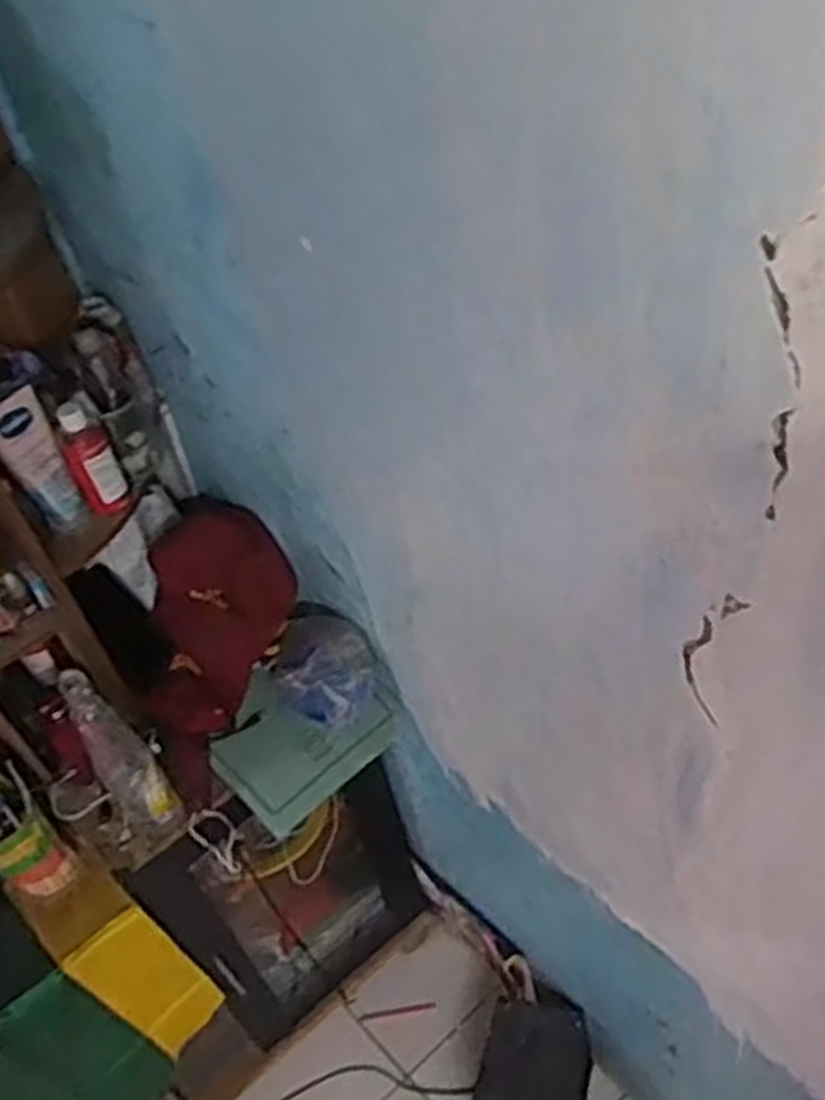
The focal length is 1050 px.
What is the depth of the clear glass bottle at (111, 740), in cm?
123.2
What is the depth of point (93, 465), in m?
1.201
